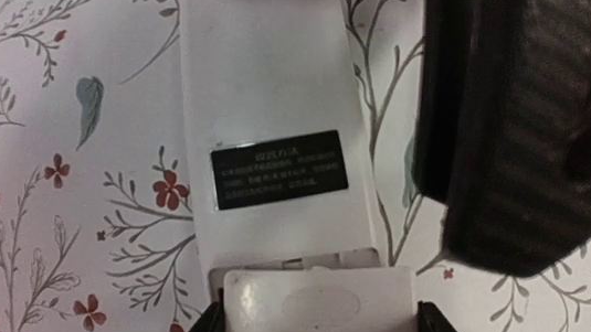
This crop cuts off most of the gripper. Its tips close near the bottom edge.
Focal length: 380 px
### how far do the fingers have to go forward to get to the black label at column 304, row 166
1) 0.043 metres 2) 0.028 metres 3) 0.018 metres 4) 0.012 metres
2

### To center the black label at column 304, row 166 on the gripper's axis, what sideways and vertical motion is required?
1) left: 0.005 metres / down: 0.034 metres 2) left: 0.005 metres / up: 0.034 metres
2

